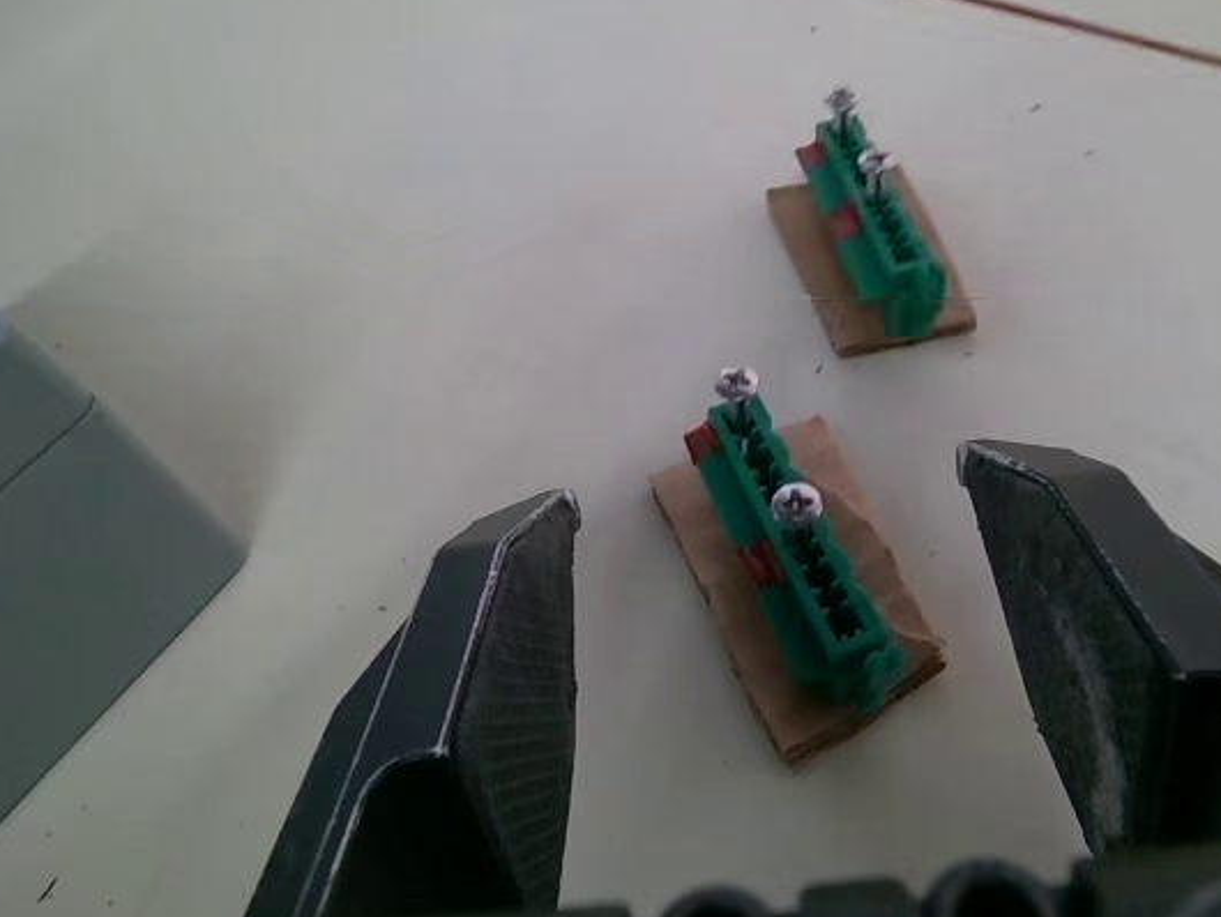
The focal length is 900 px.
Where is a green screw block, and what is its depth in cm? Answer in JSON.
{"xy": [842, 653], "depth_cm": 10.4}
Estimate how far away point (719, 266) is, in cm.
16.8
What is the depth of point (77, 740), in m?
0.12
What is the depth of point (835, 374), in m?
0.15
